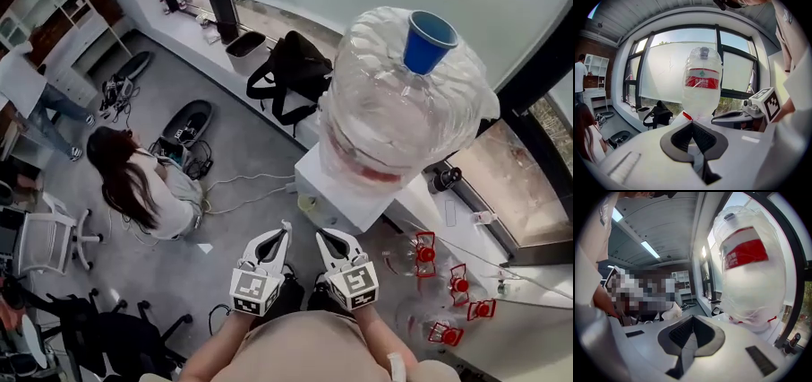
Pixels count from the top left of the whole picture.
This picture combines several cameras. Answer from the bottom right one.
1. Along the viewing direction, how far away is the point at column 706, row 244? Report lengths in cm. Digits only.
157.0
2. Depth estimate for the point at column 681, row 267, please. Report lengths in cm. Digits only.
339.5
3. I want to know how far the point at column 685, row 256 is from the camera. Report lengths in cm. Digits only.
329.2
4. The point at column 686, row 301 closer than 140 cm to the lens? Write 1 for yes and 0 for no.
0
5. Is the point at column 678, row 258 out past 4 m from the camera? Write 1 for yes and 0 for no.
0
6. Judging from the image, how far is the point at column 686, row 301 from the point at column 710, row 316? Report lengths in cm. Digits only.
222.6
